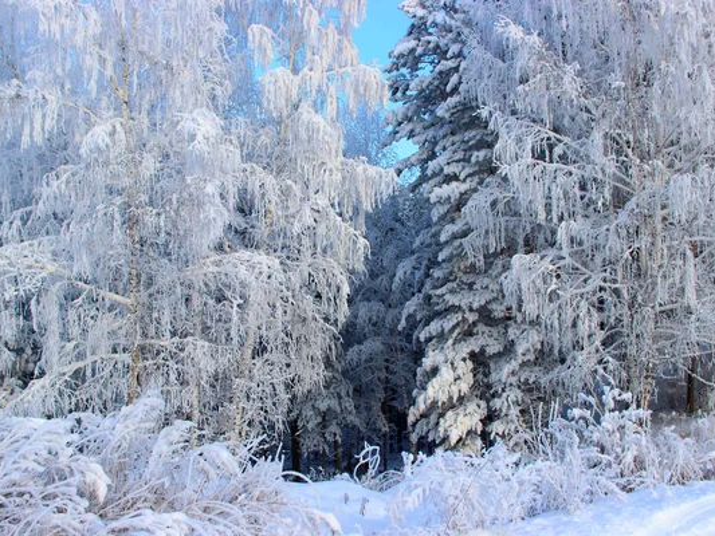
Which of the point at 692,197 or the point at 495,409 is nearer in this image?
the point at 692,197

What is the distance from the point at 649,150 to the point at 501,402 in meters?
4.54

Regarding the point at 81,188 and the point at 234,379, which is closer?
the point at 81,188

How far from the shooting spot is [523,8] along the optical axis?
9046 mm

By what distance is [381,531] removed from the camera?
3388 mm

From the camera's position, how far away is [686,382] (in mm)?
12225

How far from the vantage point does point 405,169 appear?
11393mm

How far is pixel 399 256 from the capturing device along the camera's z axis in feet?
45.7

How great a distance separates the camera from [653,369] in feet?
26.7

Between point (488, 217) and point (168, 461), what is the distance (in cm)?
713

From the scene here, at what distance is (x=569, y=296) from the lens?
779 cm

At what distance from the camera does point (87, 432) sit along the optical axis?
3.18m

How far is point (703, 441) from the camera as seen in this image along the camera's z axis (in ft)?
17.4

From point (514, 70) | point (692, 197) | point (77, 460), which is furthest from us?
point (514, 70)

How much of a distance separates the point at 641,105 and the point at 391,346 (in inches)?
340

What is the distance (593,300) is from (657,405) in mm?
6842

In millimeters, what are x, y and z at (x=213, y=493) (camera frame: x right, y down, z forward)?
(-772, 1218, 2964)

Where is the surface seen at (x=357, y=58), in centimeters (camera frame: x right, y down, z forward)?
(0, -354, 922)

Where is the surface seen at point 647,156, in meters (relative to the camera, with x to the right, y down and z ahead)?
(4.34, -1.68, 8.09)

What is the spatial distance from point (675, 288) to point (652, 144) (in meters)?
2.13

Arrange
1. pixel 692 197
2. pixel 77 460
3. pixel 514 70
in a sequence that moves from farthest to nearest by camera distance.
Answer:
pixel 514 70
pixel 692 197
pixel 77 460

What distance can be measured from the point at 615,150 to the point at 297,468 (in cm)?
1114
